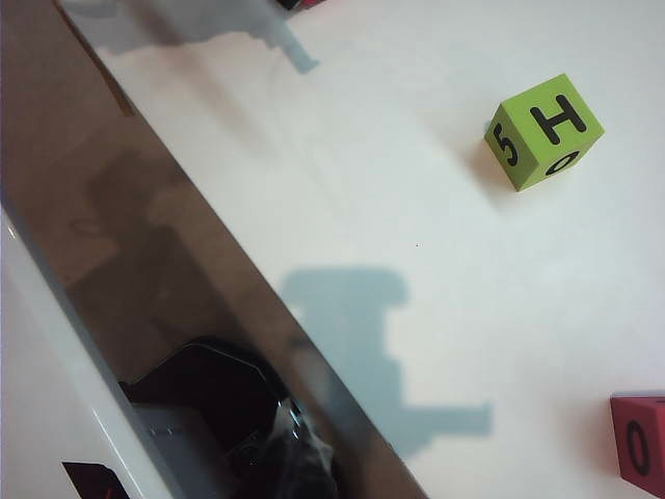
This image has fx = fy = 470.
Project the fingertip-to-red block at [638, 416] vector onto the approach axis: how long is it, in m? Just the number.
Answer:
0.132
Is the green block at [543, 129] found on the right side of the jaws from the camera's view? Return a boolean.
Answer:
true
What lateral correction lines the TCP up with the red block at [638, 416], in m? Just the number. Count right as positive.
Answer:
0.187
